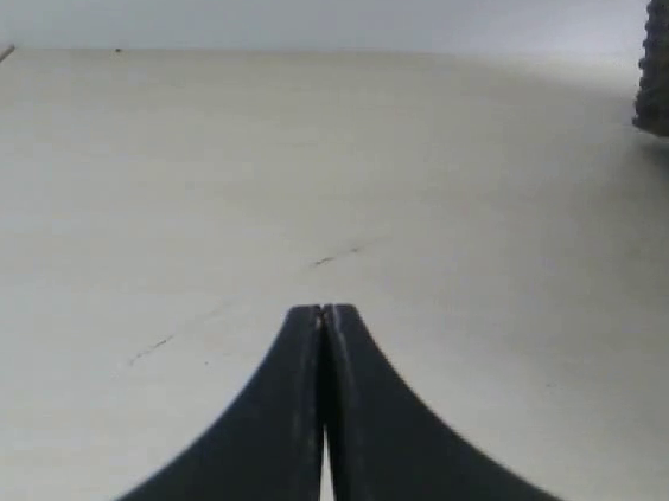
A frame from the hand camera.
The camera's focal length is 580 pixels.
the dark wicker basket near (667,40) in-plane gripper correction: Right by 0.244 m; up by 0.027 m
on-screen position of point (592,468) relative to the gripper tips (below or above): Below
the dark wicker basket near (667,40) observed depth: 0.413 m
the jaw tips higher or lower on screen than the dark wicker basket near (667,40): Lower
